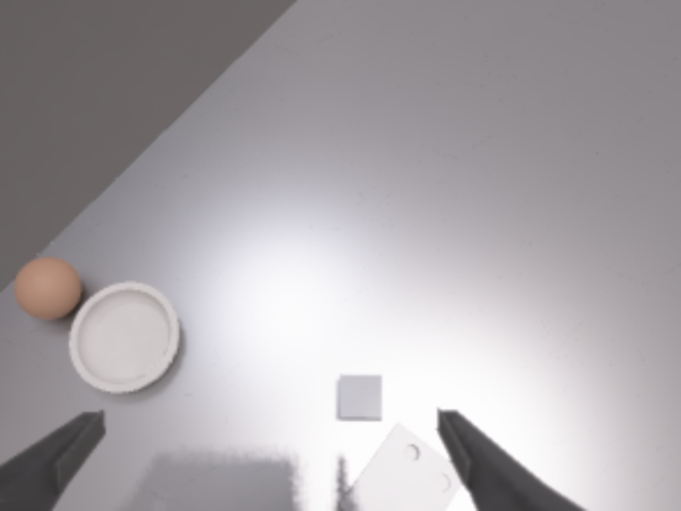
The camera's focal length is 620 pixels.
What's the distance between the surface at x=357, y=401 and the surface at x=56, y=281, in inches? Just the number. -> 8
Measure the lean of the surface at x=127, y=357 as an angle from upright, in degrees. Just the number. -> 90
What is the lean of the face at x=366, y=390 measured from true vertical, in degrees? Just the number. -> 90
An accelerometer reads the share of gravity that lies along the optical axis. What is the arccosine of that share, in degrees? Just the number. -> 20
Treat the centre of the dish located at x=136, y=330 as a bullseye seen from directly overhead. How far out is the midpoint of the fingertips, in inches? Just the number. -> 6
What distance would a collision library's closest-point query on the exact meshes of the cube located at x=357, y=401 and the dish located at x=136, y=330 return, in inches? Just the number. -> 4
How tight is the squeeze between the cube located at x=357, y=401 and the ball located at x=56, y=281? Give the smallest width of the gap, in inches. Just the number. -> 7
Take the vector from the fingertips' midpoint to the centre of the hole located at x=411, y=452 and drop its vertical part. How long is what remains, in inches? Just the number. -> 2
